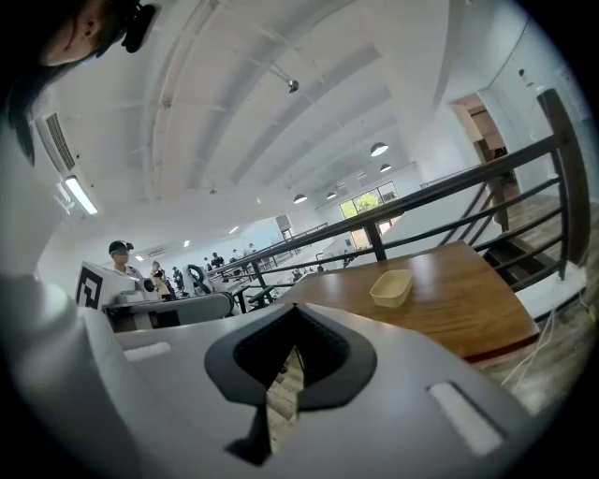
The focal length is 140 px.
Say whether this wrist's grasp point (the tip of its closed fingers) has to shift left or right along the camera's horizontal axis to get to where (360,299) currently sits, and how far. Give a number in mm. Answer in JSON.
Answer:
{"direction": "right", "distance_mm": 253}

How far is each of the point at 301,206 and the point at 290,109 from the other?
142.94 inches

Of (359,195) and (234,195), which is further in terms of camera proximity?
(359,195)

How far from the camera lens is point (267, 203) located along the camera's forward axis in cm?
532.8

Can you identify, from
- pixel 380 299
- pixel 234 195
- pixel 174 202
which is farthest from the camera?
pixel 234 195

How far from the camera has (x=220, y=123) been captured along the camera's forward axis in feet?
7.536

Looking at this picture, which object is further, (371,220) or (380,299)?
(371,220)

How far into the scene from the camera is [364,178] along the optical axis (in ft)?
17.954

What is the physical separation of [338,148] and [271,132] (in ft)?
7.973

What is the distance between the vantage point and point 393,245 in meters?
0.748

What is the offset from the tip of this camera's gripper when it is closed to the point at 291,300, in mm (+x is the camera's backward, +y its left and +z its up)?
(-639, 26, -303)

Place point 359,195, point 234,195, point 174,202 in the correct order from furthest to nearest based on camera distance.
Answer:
point 359,195 → point 234,195 → point 174,202

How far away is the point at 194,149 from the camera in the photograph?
2.590 m

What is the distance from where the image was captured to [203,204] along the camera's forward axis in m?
4.091

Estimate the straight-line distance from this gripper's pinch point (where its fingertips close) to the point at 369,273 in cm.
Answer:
68.9

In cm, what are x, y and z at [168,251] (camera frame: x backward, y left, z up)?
(-369.9, 426.2, -47.9)

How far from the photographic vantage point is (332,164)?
514.1cm

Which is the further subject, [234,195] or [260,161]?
[234,195]

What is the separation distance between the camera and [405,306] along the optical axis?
1.139ft

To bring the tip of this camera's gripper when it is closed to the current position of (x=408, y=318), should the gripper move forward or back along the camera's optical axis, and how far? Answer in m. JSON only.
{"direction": "forward", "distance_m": 0.194}

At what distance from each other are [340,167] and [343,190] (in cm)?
94.2

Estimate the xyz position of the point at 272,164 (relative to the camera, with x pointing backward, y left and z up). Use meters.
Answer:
(-4.333, 0.810, 2.388)

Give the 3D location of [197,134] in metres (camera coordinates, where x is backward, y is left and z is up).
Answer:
(-2.289, 2.153, 2.221)

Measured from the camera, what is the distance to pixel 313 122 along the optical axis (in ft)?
10.161

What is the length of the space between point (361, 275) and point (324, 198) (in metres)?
5.501

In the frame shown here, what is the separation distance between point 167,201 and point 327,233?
16.285 ft

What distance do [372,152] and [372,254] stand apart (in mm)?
3706
